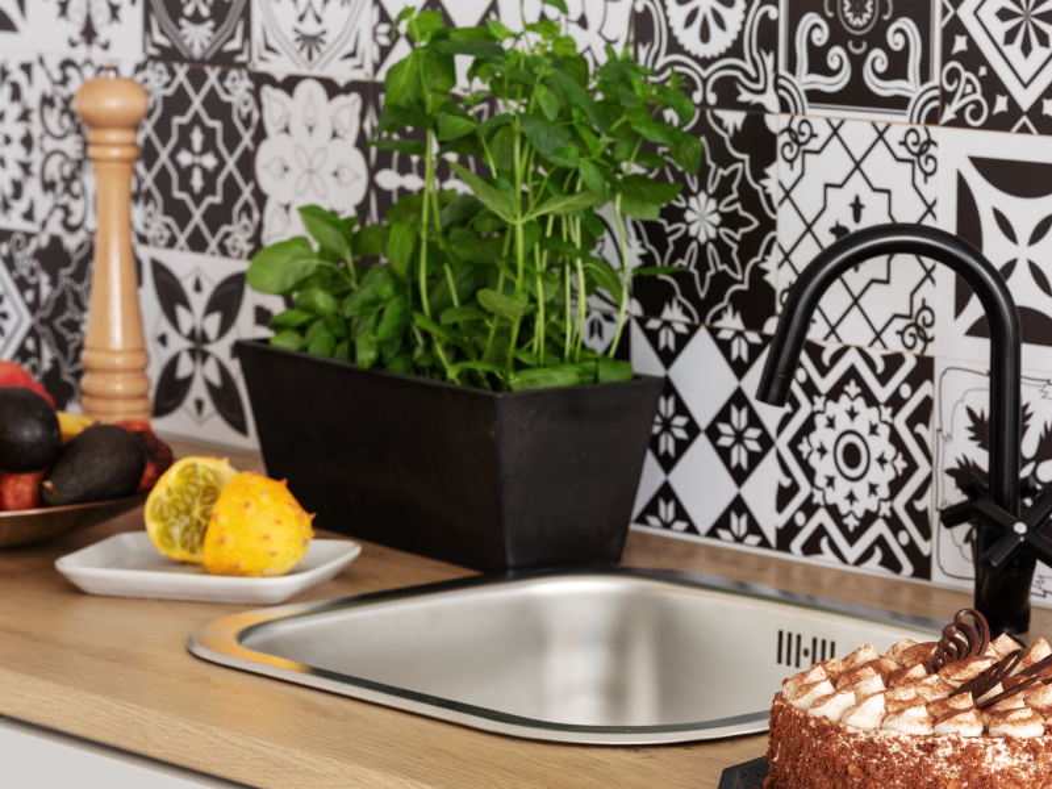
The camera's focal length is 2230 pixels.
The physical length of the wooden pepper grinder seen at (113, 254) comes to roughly 0.3m.
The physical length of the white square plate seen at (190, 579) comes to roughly 0.2m.
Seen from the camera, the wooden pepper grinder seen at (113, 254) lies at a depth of 1.9m.
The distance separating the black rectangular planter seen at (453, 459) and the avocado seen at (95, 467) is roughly 0.3m.
